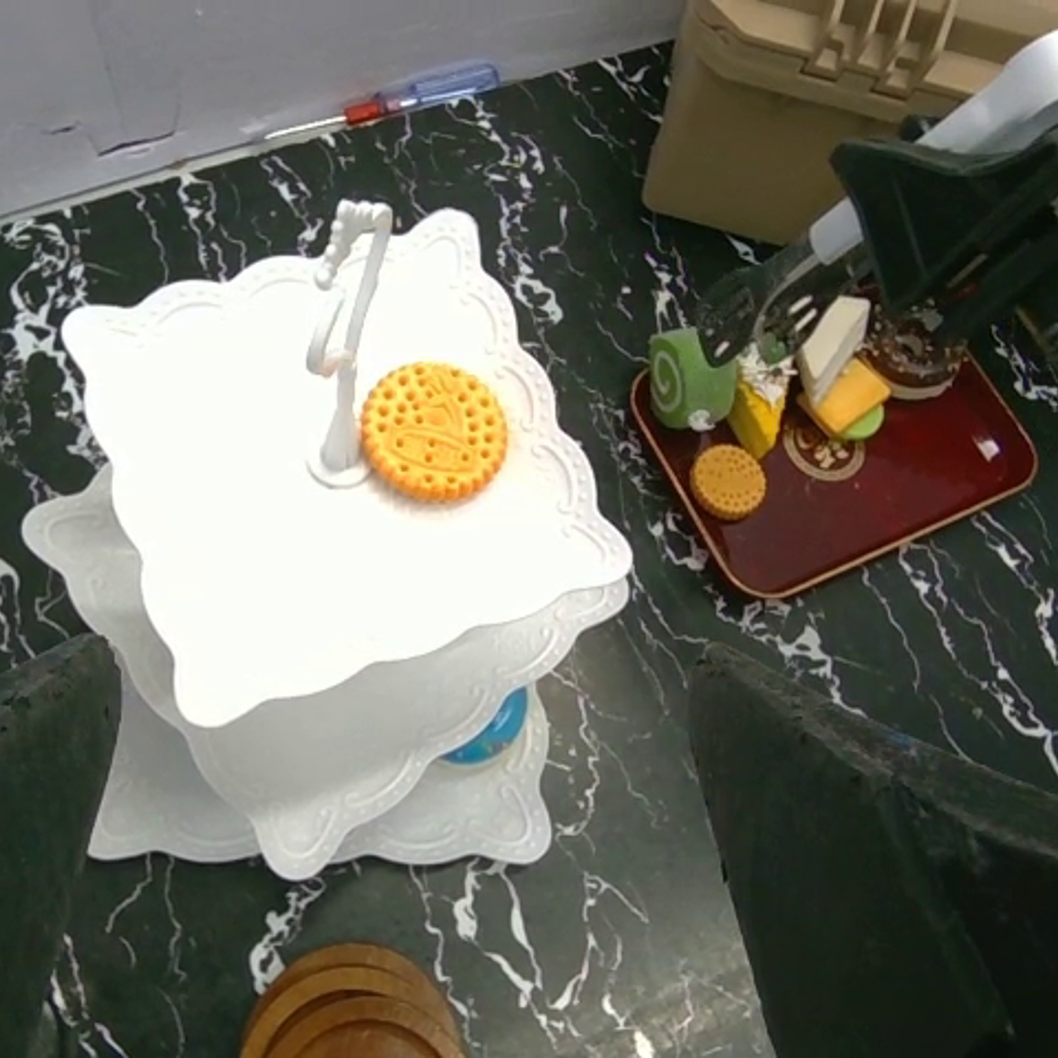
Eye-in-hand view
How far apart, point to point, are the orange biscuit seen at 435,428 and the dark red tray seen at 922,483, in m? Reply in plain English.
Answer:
Between the orange biscuit seen at 435,428 and the dark red tray seen at 922,483, the distance is 0.448 metres.
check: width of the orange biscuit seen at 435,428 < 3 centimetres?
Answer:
no
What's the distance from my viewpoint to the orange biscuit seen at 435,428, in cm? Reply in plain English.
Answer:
Along the camera's viewing axis, the orange biscuit seen at 435,428 is 30.8 centimetres out.
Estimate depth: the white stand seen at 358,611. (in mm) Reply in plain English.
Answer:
The white stand seen at 358,611 sits 288 millimetres from the camera.
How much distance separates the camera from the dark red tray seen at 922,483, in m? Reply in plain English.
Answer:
The camera sees the dark red tray seen at 922,483 at a depth of 0.617 metres.
